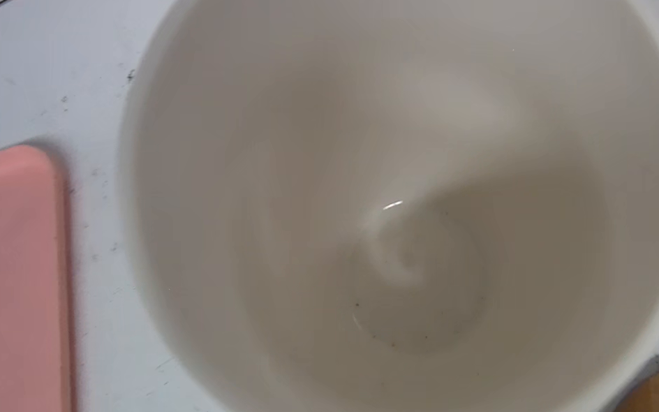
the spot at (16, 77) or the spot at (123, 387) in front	the spot at (123, 387)
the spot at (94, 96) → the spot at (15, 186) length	0.08 m
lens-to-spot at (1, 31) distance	0.45 m
